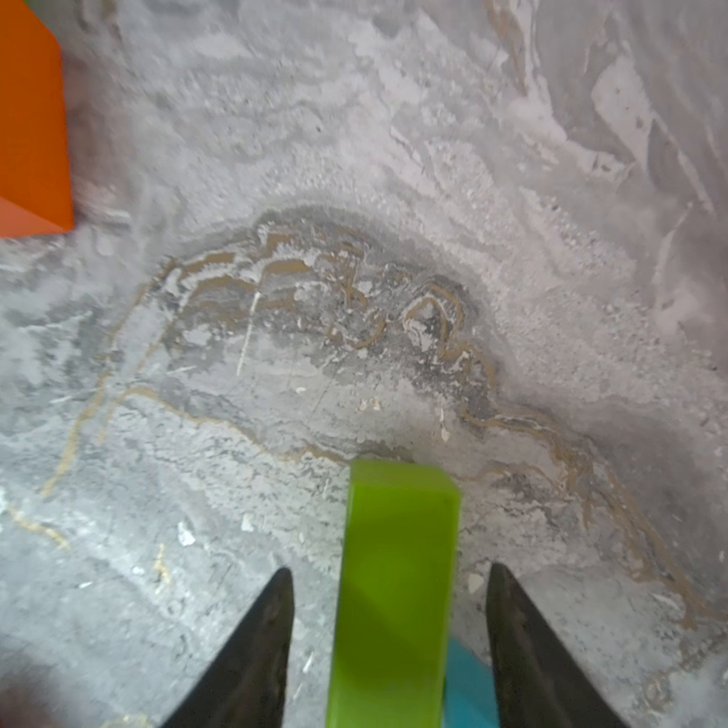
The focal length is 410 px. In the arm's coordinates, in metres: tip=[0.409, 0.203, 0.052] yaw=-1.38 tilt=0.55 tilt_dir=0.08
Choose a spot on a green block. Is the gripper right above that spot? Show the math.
Green block: pixel (391, 635)
Where the gripper would land: (394, 573)
Gap right in the image: about -0.001 m
Gap up in the image: about -0.014 m
Image right, in the arm's axes = (cos(yaw), sin(yaw)) = (cos(-1.38), sin(-1.38)) = (0.190, -0.982)
Image up, in the arm's axes = (-sin(yaw), cos(yaw)) = (0.982, 0.190)
Move = gap right * image right + gap up * image up = -0.001 * (0.190, -0.982) + (-0.014) * (0.982, 0.190) = (-0.014, -0.002) m
Target = tip + move = (0.409, 0.203) + (-0.014, -0.002) = (0.395, 0.201) m
Length of the move = sqrt((-0.014)^2 + (-0.002)^2) = 0.014 m
Lined up (within 0.02 m)? 0.014 < 0.02, so yes
